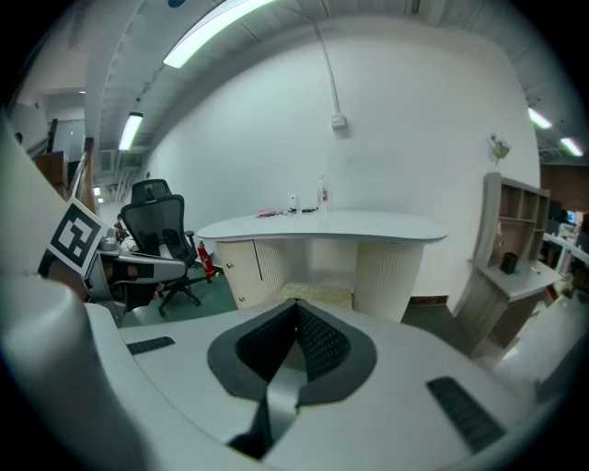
(1) Where along the depth axis is the point at column 255, row 155, counting from the camera?
Solution: 104.5 centimeters
(2) Range to the point at column 344, row 152?
Solution: 81.3 centimeters
(3) Of the two, the point at column 342, row 202 and the point at column 412, row 265, which one is farther back?
Solution: the point at column 342, row 202
(4) Please tell me the depth of the point at column 218, row 269 as seen from the camera.
Solution: 175.3 centimeters
(5) From where this photo was taken, how far away is the point at column 269, row 147?
Solution: 98.6 centimeters
(6) From where this photo was taken, how far away is the point at column 290, row 178?
Solution: 99.4 centimeters
